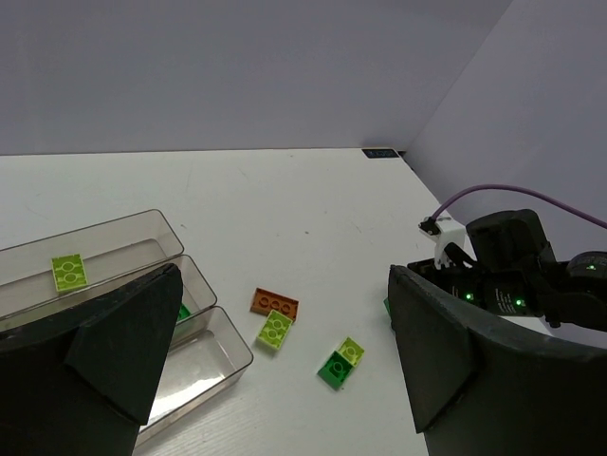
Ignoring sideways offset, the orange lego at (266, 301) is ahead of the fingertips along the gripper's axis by 6.7 inches.
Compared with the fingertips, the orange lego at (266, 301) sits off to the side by 1.4 inches to the left.
